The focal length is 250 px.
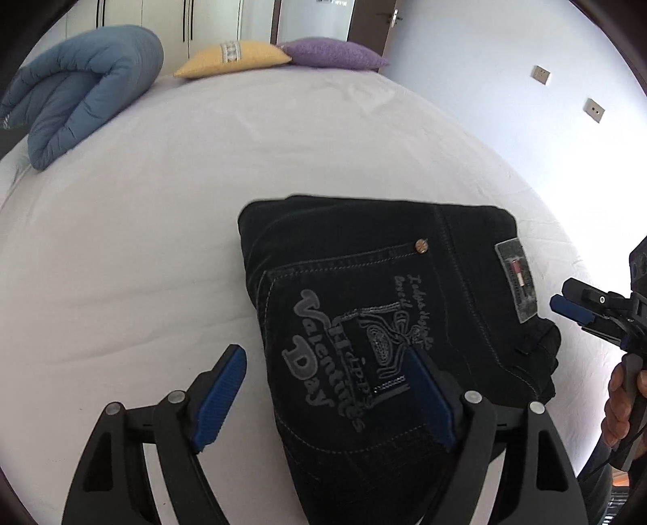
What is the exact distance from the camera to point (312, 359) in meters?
0.128

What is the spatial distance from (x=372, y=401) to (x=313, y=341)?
0.156 ft

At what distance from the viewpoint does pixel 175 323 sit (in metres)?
0.174

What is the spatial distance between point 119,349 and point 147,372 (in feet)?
0.122

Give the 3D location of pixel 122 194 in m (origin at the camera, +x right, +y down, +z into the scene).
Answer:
(-0.292, -0.115, 0.252)

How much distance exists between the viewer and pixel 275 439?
0.141m

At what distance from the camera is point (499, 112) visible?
0.836 m

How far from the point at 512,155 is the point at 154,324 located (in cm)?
145.4

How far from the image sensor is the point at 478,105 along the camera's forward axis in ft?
3.086

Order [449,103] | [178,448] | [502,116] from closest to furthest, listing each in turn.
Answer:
[178,448], [502,116], [449,103]

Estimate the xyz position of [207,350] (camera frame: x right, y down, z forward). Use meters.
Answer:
(-0.089, 0.058, 0.166)

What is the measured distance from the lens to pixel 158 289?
0.613 feet

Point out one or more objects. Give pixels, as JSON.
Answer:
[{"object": "bed", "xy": [161, 242]}, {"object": "copper rivet", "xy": [420, 245]}, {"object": "folded blue duvet", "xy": [80, 89]}, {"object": "pants", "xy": [384, 307]}]

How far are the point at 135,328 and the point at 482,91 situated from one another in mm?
1656

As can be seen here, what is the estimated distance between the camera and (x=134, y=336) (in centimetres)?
15.9

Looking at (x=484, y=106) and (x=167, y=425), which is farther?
(x=484, y=106)

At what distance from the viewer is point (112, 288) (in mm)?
177
